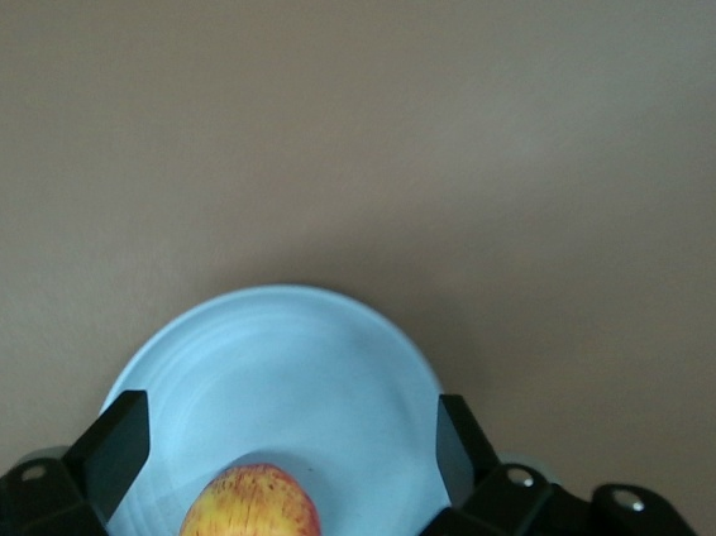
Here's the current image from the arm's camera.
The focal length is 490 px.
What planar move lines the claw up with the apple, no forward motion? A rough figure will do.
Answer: Left by 2 cm; down by 7 cm
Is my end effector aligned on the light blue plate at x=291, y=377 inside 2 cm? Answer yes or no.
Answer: No
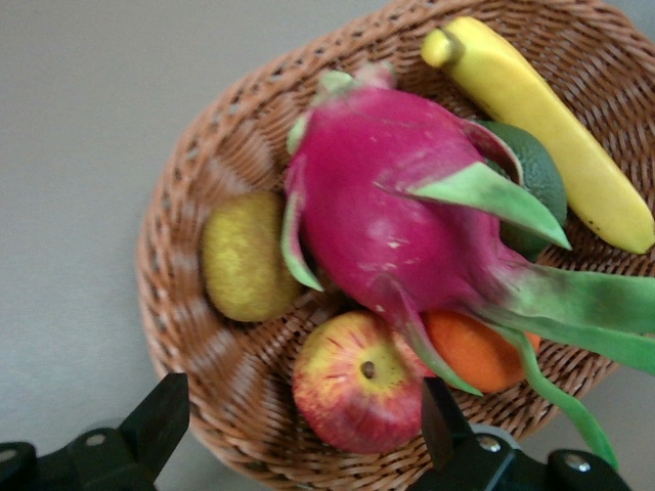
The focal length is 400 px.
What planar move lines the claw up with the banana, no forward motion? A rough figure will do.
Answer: Right by 9 cm; up by 16 cm
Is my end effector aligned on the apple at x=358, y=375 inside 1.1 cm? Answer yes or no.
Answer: No
